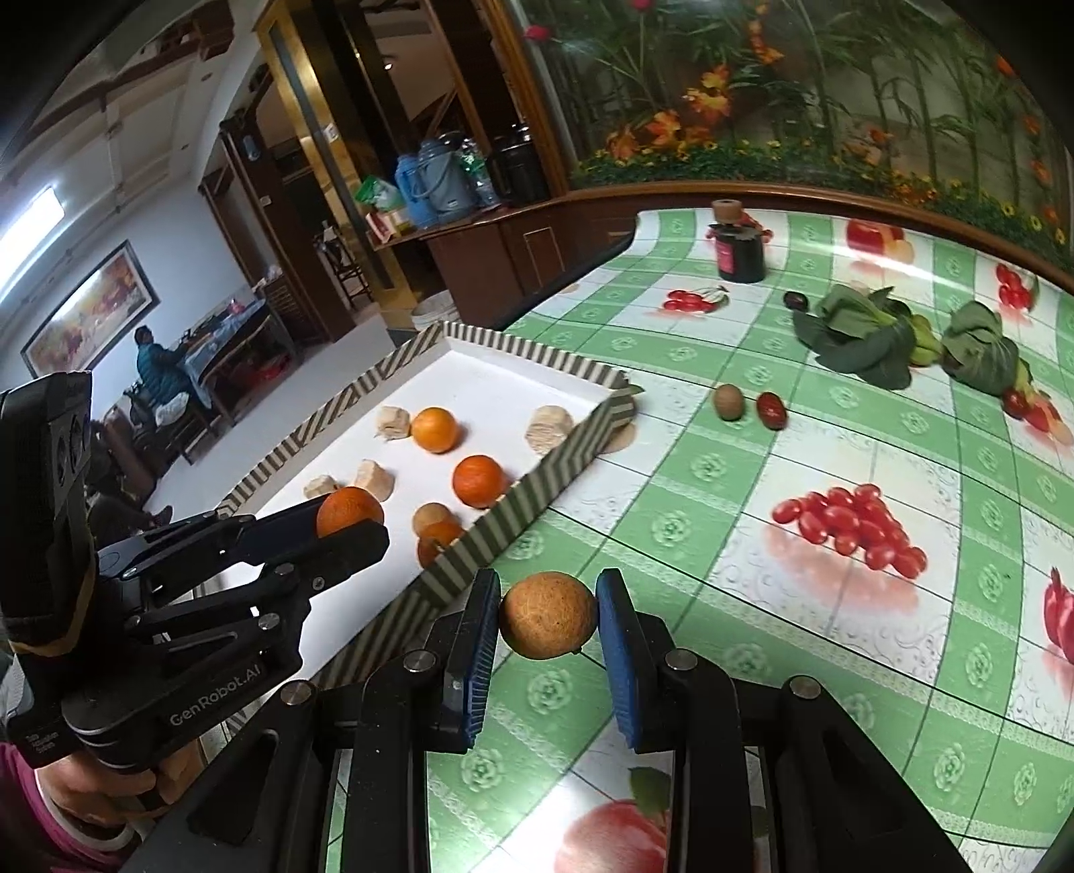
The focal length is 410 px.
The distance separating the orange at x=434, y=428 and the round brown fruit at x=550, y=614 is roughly 20.9 centimeters.
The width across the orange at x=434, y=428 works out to 3.3 centimeters.
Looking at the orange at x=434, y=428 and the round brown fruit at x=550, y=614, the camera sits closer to the round brown fruit.
